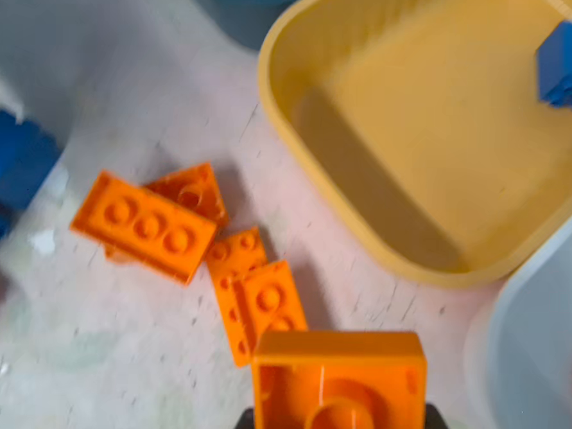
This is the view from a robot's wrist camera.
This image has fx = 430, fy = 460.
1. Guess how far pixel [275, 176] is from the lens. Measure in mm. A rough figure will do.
270
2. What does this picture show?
It shows a close view from above of orange and blue toy bricks and some plastic containers on a light, scuffed surface.
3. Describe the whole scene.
Several orange toy bricks lie on a pale, worn surface, and another orange brick is close to the camera at the bottom edge. A yellow container with a blue piece in it is at the upper right, with part of a white container below it. More blue pieces are visible at the left edge.
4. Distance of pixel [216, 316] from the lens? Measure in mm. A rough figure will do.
252
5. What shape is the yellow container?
Square-like with rounded corners
